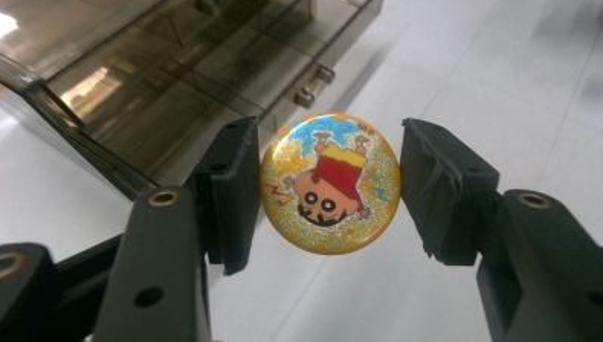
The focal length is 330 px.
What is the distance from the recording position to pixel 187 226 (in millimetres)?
66

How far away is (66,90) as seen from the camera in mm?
150

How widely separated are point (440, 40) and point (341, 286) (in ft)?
0.801

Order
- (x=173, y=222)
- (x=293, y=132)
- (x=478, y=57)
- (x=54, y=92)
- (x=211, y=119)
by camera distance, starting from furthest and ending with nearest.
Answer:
(x=478, y=57), (x=211, y=119), (x=54, y=92), (x=293, y=132), (x=173, y=222)

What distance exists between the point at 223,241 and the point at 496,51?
1.043 feet

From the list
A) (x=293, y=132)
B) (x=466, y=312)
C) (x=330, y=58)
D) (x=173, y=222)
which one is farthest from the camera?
(x=330, y=58)

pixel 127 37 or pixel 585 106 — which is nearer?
pixel 127 37

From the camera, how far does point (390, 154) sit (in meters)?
0.096

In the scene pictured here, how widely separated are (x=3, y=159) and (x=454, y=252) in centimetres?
30.7

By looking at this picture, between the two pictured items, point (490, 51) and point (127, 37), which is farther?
point (490, 51)

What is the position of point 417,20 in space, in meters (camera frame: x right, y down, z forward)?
(0.113, -0.147, 0.321)

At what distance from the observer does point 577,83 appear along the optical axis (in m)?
0.274

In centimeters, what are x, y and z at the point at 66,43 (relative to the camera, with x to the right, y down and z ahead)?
(-10.6, -5.7, 15.1)

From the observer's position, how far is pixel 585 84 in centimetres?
27.3

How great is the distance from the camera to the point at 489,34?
309 millimetres

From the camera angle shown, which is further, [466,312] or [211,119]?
[211,119]

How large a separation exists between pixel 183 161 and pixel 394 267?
0.161 meters

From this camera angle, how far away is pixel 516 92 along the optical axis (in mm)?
269

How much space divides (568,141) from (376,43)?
17.4cm

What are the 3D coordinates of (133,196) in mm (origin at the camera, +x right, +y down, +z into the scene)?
(-109, 16, 217)

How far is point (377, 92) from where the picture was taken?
27.2 cm

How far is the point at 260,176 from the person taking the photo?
0.323 feet

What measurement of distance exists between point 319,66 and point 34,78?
14.4 centimetres
